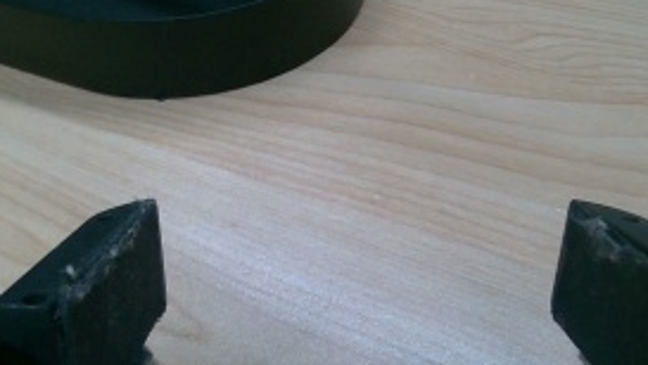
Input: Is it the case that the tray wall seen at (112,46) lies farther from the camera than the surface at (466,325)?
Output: Yes.
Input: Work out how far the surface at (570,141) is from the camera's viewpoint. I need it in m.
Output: About 0.167 m.
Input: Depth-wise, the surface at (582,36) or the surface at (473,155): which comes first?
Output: The surface at (473,155).
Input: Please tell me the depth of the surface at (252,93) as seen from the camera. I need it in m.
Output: About 0.181 m.
